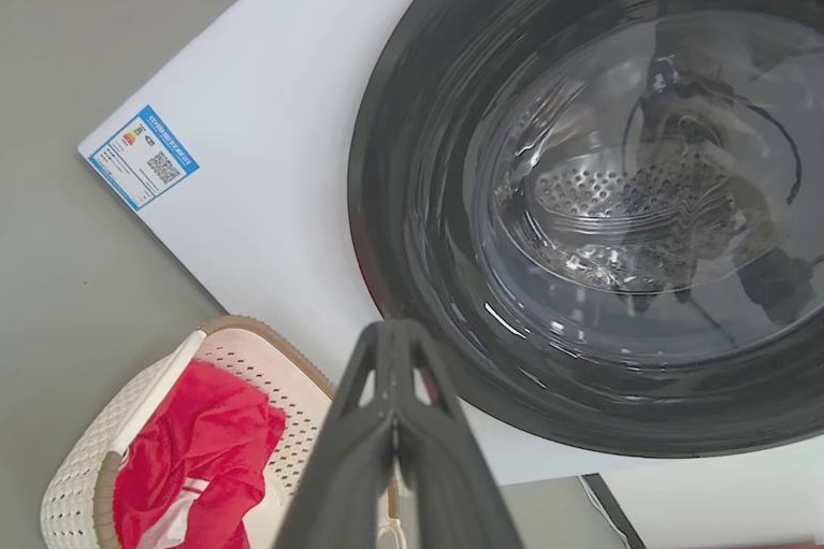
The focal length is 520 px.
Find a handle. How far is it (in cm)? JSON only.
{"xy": [181, 358], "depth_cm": 39.7}
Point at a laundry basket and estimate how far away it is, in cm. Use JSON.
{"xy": [237, 345], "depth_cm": 49.8}
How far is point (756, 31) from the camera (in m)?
0.327
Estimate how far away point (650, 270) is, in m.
0.486
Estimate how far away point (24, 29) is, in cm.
54.5
